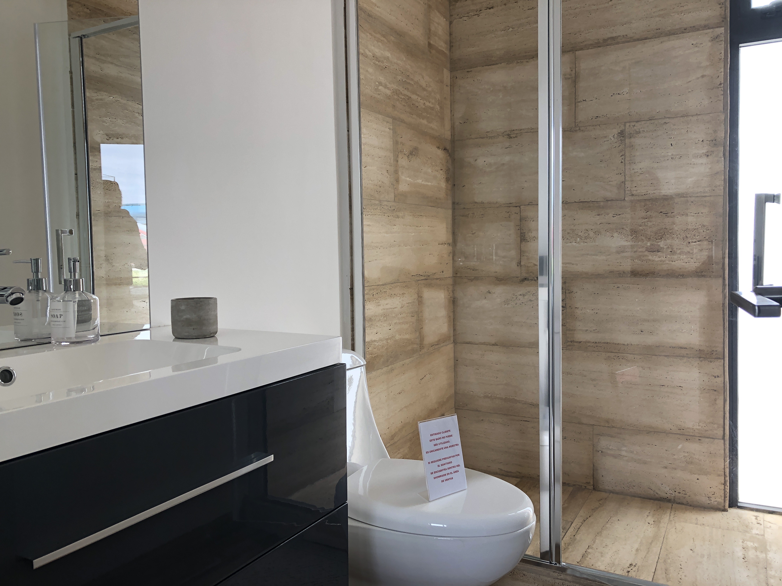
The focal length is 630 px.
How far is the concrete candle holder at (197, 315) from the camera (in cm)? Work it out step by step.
Opposite edges: (170, 318), (217, 318)
True span ≈ 9.3 cm
Span in pixels = 217 - 170 = 47 px
Distance = focal length · true span / span in pixels = 630 · 9.3 / 47 = 124.7 cm
